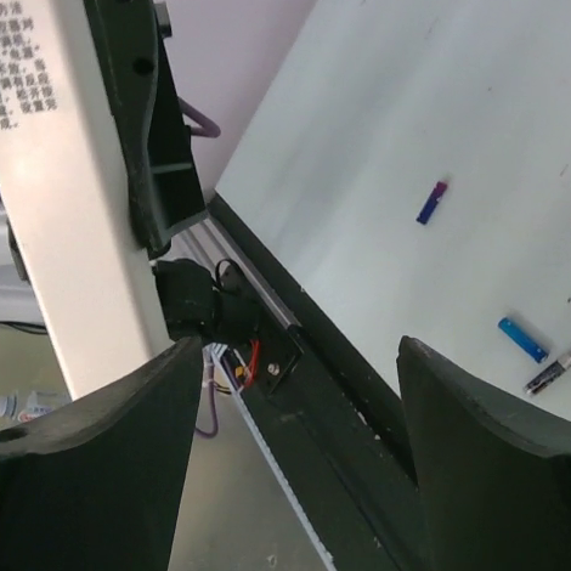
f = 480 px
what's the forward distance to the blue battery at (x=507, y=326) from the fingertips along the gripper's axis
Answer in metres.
Looks like 0.134 m.

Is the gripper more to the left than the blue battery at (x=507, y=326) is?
Yes.

